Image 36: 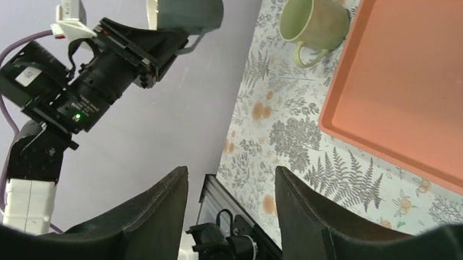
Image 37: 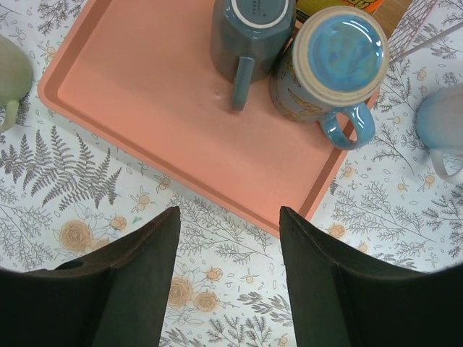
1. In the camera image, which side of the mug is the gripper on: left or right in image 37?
Left.
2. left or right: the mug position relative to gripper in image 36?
Right.
